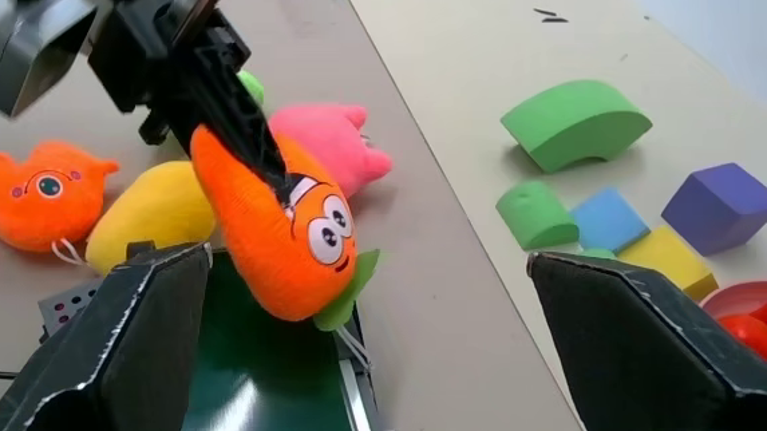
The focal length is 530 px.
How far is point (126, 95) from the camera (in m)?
0.236
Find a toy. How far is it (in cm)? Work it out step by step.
Location: (325, 129)
Edge pixels: (302, 106), (381, 175)
Size in pixels = sqrt((381 - 302)^2 + (175 - 106)^2) = 105 px
True size: about 8.5 cm
Depth = focal length * true size / size in pixels = 530 * 8.5 / 105 = 42.9 cm
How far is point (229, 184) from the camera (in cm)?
22.2
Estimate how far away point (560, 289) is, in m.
0.093
